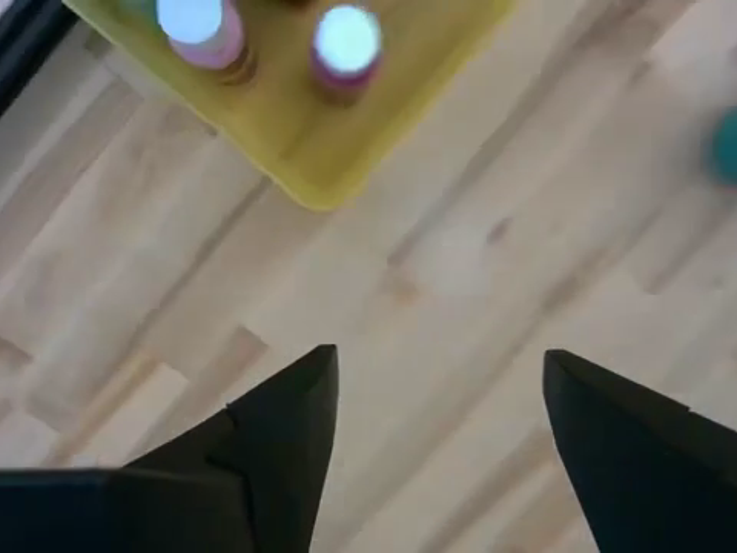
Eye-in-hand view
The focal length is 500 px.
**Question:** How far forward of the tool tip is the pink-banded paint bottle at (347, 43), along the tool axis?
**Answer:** 5.4 inches ahead.

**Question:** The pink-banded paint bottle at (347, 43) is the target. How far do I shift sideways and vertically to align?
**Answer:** 1.3 inches to the left and 3.1 inches up to line up with the pink-banded paint bottle at (347, 43).

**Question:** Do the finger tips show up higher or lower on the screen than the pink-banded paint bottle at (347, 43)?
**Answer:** The finger tips are lower in the camera image.

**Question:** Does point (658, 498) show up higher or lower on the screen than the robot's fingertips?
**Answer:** Point (658, 498) is lower in the camera image.

